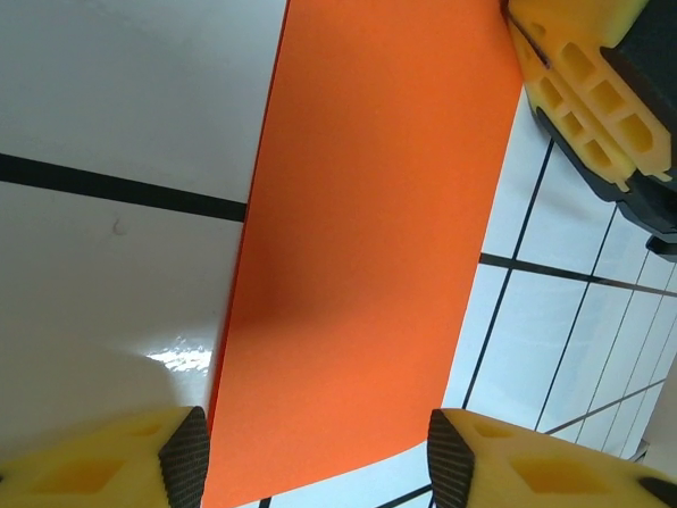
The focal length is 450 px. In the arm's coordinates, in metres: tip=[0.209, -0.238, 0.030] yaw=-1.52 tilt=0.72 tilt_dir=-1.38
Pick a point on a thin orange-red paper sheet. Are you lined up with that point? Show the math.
Thin orange-red paper sheet: at (398, 82)
Going straight down, the gripper lands at: (257, 379)
Offset right in the image ≈ 0.045 m
Offset up in the image ≈ 0.068 m
Image right, in the arm's axes = (cos(yaw), sin(yaw)) = (cos(-1.52), sin(-1.52)) = (0.051, -0.999)
Image up, in the arm's axes = (-sin(yaw), cos(yaw)) = (0.999, 0.051)
Move = offset right × image right + offset up × image up = 0.045 × (0.051, -0.999) + 0.068 × (0.999, 0.051) = (0.070, -0.041) m
Target = tip + move = (0.209, -0.238) + (0.070, -0.041) = (0.279, -0.279) m
Distance to move = √(0.070² + (-0.041)²) = 0.081 m
Lined up (within 0.02 m)? 0.081 ≥ 0.02, so no
